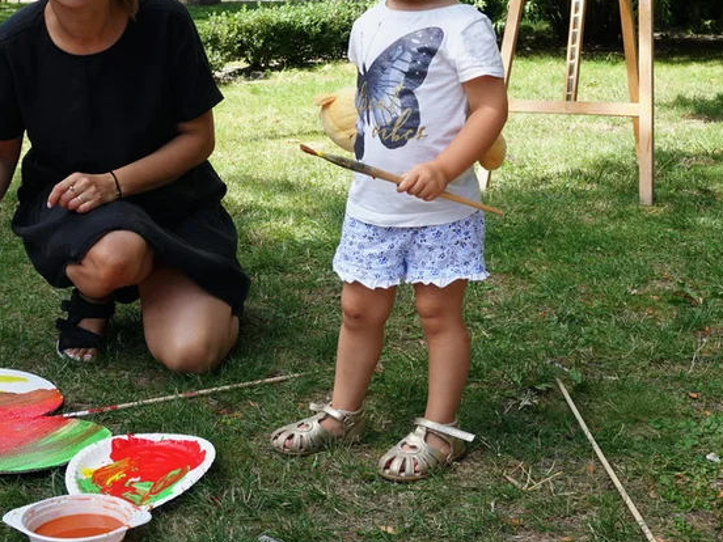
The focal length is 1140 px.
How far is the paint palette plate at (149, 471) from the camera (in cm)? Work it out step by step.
Opposite edges: (66, 469), (209, 469)
True size: about 27.7 cm
Apparent size = 209 - 66 = 143 px
Distance from the camera = focal length * true size / apparent size = 1140 * 27.7 / 143 = 220.8 cm
